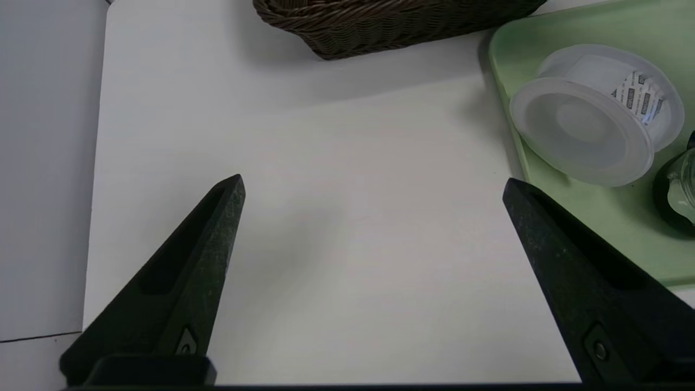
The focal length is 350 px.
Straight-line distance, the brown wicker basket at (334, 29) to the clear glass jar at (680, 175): 290 millimeters.
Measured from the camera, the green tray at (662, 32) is 333 millimeters away.
